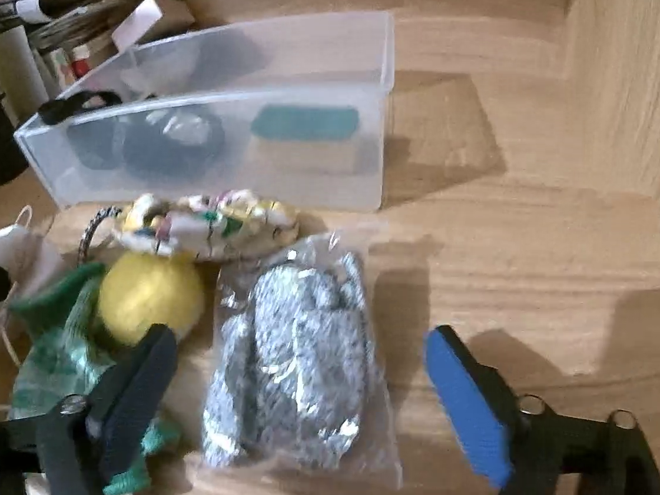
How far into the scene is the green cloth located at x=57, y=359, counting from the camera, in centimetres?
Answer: 12.2 centimetres
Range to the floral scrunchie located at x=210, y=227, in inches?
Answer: 5.3 inches
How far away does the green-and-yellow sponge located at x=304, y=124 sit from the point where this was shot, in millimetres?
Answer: 159 millimetres
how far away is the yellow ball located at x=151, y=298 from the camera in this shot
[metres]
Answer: 0.127 metres
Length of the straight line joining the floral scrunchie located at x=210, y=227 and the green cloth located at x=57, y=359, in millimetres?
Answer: 89 millimetres
